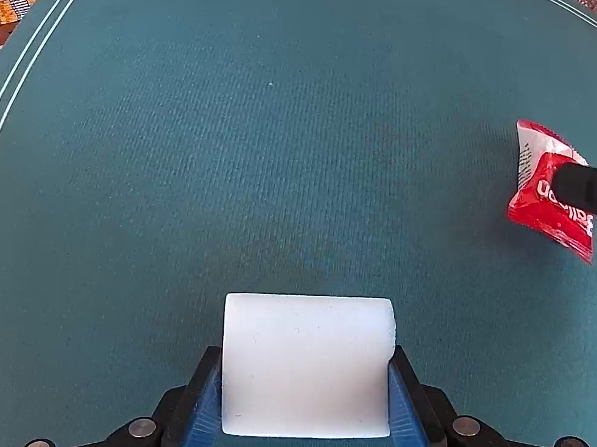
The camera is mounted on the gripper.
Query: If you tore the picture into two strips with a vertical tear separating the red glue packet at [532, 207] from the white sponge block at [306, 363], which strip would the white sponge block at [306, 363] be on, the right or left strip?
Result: left
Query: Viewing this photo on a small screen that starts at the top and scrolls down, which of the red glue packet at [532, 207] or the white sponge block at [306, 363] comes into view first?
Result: the red glue packet
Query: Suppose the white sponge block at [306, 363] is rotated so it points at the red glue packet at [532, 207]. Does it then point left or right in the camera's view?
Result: right
